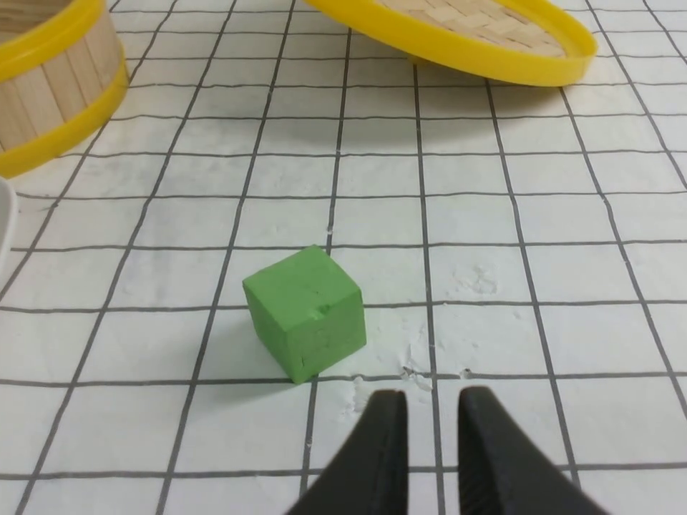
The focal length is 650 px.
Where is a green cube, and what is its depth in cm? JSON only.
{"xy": [303, 294], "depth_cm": 24.7}
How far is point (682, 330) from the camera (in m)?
0.280
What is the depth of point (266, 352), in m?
0.271
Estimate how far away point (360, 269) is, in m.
0.308
